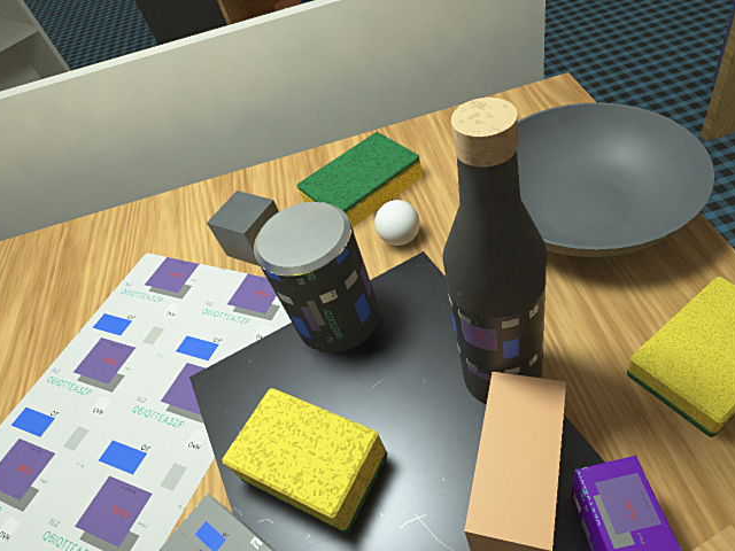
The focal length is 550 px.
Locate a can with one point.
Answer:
[318, 276]

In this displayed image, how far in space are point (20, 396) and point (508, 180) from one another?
48.2cm

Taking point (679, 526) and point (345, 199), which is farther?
point (345, 199)

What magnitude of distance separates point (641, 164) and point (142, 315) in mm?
501

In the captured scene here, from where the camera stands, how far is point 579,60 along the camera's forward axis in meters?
1.979

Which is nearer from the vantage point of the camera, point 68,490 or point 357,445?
point 357,445

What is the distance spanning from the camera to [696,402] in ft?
1.129

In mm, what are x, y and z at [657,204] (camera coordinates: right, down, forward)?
(261, -64, 477)

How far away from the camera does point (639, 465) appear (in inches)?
12.16

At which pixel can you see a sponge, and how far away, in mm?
[308, 458], 368 mm

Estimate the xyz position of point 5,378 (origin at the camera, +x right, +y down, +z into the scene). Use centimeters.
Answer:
(-33.6, 9.6, 53.2)

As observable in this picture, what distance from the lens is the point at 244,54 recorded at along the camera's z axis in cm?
67.0

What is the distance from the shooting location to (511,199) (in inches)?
10.55

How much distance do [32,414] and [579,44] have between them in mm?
2155

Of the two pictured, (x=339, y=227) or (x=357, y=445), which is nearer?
(x=357, y=445)

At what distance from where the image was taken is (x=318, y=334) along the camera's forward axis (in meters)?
0.441

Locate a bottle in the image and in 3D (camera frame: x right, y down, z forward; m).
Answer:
(493,251), at (0.066, -0.012, 0.284)

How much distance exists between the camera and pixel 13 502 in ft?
1.456

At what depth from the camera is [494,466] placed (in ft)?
1.046

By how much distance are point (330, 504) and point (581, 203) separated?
34.9cm
